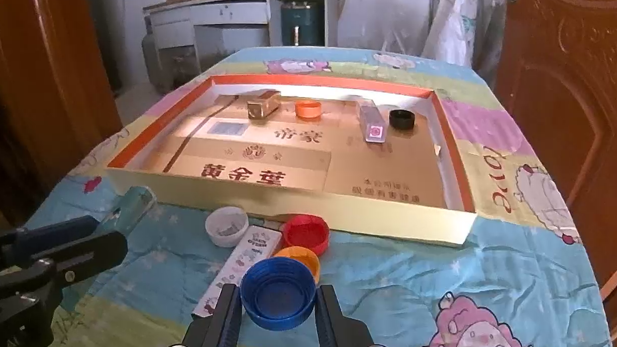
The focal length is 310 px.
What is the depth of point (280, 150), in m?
0.287
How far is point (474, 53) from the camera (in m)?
1.217
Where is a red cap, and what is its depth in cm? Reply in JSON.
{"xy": [307, 233], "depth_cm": 20.7}
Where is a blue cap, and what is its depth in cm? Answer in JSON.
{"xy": [279, 293], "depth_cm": 12.5}
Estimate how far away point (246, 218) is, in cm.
21.6
